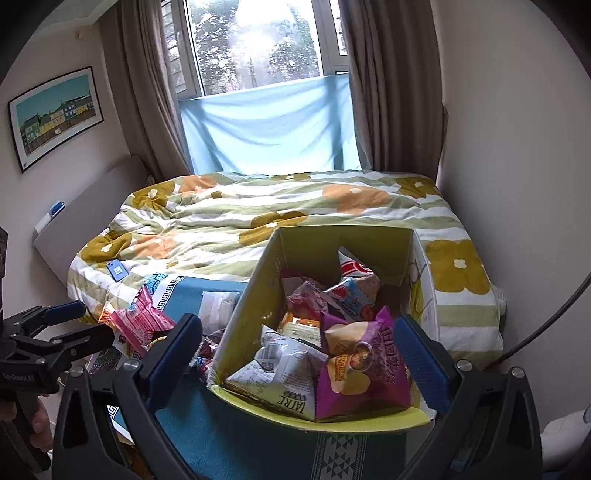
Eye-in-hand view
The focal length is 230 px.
(1) i need the depth for the surface at 301,161
[A] 938mm
[B] 1502mm
Solution: B
(2) Straight-line distance, the surface at 170,301 to the yellow-green cardboard box at pixel 255,292?
[A] 167mm
[B] 93mm
[C] 297mm
[D] 52mm
Solution: C
(3) Of the surface at 170,301 and the yellow-green cardboard box at pixel 255,292, which one is farther from the camera?
[A] the surface at 170,301
[B] the yellow-green cardboard box at pixel 255,292
Solution: A
(4) If I'm looking through this camera, how far away is the surface at 424,234?
[A] 96mm
[B] 193mm
[C] 772mm
[D] 386mm
Solution: C
